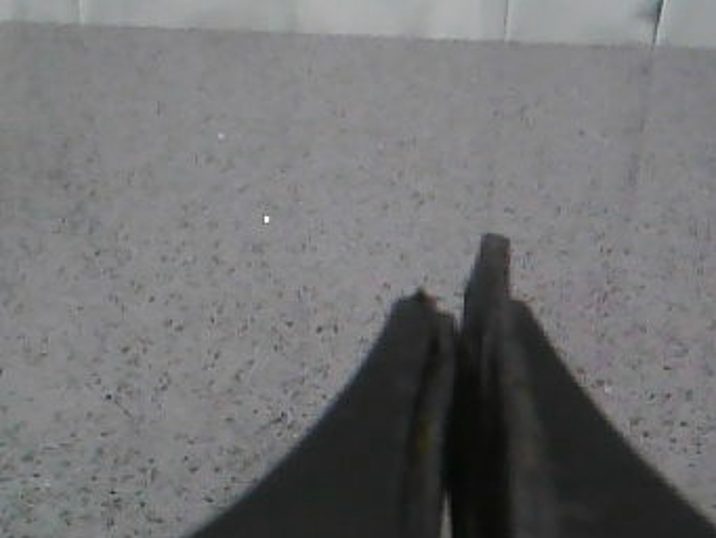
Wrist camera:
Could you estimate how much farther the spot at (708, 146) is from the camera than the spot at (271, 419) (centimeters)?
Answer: 19.6
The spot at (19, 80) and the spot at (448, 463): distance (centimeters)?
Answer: 63.1
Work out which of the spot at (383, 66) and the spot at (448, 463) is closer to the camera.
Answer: spot at (448, 463)
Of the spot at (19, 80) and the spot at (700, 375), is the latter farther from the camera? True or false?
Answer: false
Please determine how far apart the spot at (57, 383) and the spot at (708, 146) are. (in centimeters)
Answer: 39.3
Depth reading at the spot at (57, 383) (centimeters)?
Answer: 43.4
